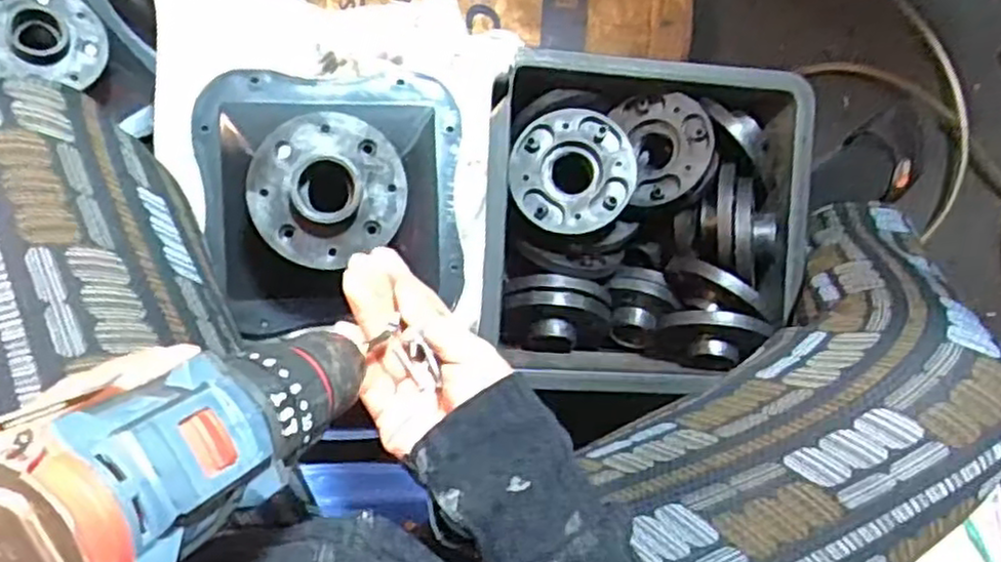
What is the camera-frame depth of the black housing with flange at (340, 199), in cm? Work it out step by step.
Opposite edges: (192, 140), (460, 140)
True span parallel to the image plane: about 18.1 cm
Apparent span = 460 - 192 = 268 px
Focal length: about 750 px
Depth = focal length * true span / apparent span = 750 * 18.1 / 268 = 50.7 cm
